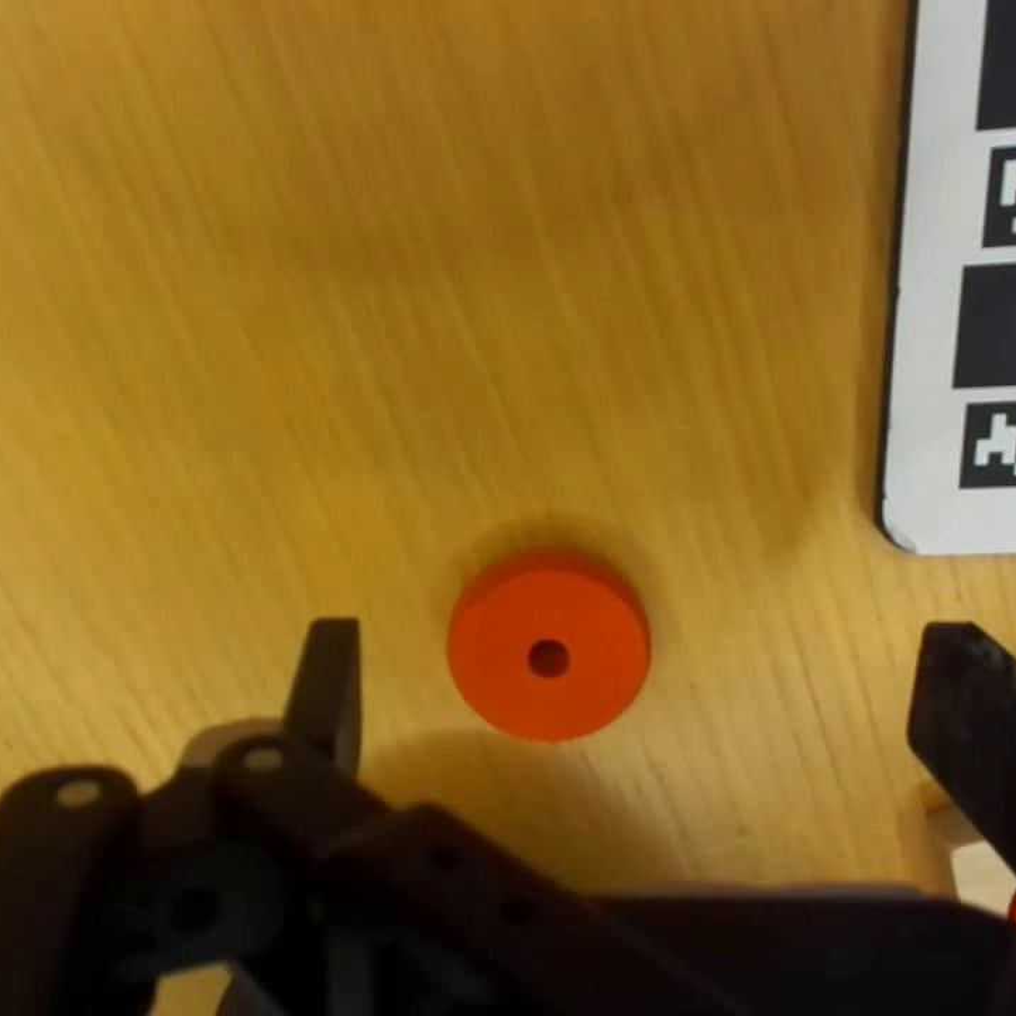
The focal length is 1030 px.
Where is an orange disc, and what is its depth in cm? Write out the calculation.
Pixel: (551, 625)
Edges: (448, 646), (649, 646)
Size in pixels = 649 - 448 = 201 px
True size: about 3.6 cm
Distance = focal length * true size / size in pixels = 1030 * 3.6 / 201 = 18.4 cm
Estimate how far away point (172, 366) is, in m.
0.184
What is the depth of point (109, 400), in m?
0.187
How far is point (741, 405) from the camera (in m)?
0.180
